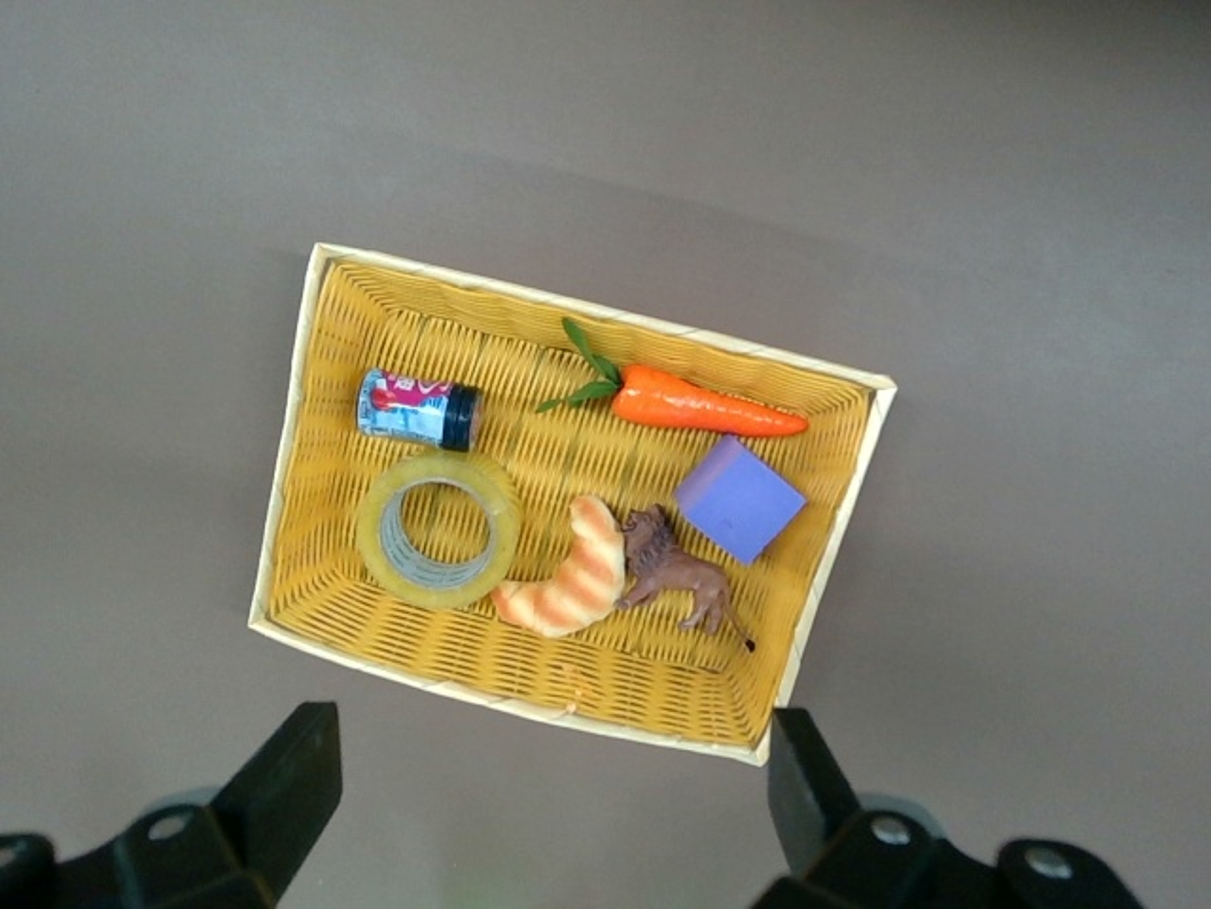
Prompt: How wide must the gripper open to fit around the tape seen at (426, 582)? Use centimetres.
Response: Roughly 11 centimetres.

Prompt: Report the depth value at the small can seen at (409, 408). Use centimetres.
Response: I'd estimate 50 centimetres.

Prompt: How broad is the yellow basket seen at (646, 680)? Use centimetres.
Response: 38 centimetres wide.

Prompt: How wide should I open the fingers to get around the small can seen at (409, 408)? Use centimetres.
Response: That'd be about 4 centimetres.

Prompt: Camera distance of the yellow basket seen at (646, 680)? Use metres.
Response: Somewhere near 0.56 metres.

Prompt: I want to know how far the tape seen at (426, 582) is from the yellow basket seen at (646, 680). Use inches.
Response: Looks like 7 inches.

